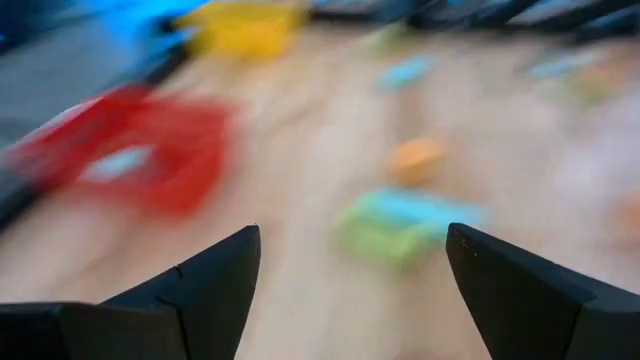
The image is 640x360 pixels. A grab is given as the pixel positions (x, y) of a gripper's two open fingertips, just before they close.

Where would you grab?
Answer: [[381, 165], [440, 178]]

